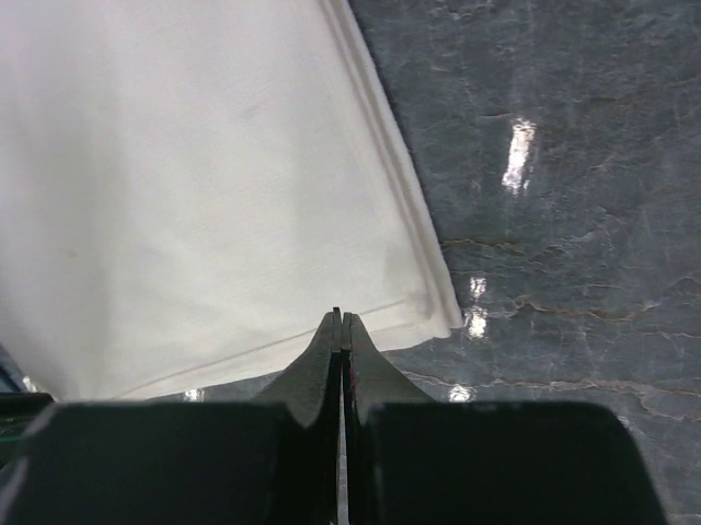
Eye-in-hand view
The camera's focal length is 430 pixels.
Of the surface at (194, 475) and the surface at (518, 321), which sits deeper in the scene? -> the surface at (518, 321)
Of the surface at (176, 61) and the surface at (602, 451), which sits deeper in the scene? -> the surface at (176, 61)
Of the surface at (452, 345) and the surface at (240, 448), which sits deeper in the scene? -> the surface at (452, 345)
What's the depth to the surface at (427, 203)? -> 170 mm
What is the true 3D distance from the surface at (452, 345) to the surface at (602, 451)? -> 166 mm
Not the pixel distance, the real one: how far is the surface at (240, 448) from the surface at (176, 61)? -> 178 mm
